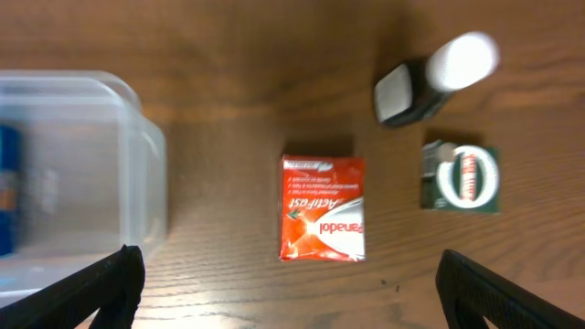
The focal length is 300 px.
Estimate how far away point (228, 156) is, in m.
0.268
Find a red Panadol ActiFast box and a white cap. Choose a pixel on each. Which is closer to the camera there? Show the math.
Red Panadol ActiFast box: at (322, 207), depth ~ 24.0 cm
White cap: at (434, 82), depth ~ 19.6 cm
Depths: 19.6 < 24.0
Answer: white cap
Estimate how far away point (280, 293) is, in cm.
26.5
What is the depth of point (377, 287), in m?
0.276
